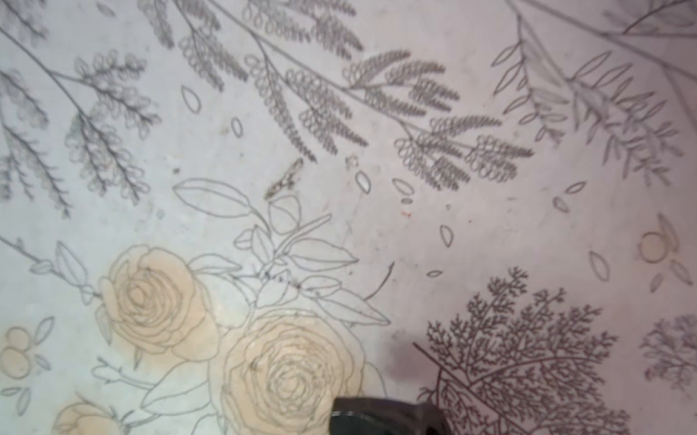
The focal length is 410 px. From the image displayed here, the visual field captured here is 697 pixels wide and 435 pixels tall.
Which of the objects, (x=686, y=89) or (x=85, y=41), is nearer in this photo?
(x=686, y=89)

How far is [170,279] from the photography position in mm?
119

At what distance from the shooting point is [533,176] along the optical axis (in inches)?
3.81

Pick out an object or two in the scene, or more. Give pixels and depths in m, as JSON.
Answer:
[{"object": "black winged nut", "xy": [359, 426], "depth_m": 0.091}]

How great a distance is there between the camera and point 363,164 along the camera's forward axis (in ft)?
0.35

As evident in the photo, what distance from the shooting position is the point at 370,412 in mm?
91

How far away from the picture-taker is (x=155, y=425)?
0.402 ft

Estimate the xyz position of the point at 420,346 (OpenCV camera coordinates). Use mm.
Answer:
(20, 32, 105)

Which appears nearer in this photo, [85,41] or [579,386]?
[579,386]

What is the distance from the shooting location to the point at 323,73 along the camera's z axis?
10.8 centimetres

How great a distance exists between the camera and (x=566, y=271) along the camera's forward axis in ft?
0.32

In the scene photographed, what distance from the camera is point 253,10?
0.11 metres

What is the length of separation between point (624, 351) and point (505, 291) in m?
0.04

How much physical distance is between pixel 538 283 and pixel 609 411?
0.124 ft

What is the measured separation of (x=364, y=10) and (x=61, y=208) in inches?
3.66

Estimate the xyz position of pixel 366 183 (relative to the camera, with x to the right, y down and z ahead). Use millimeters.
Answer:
(5, -8, 107)

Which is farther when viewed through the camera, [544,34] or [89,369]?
[89,369]

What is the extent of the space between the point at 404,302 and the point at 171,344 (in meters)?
0.06
